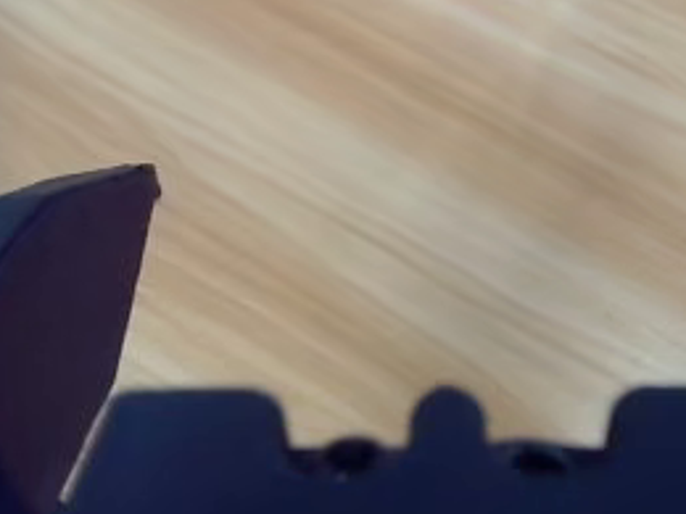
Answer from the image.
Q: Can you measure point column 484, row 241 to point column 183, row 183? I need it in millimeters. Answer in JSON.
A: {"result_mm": 171}
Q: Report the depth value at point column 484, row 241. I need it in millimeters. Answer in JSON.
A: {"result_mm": 399}
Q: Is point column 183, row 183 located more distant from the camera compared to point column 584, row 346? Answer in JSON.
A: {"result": true}
